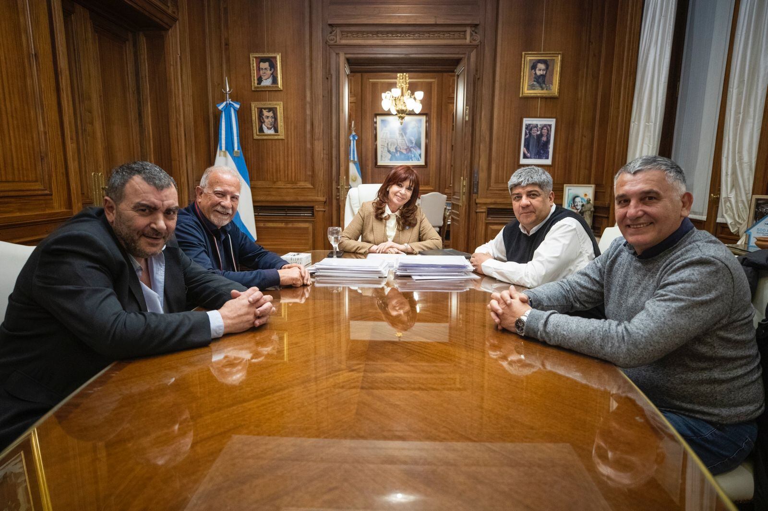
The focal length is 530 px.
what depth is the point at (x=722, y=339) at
1.98m

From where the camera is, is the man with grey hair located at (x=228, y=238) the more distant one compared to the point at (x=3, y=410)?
yep

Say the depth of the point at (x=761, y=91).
3.50m

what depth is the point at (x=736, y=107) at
3.66m

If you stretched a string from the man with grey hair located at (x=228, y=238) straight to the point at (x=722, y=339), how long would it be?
2.47m

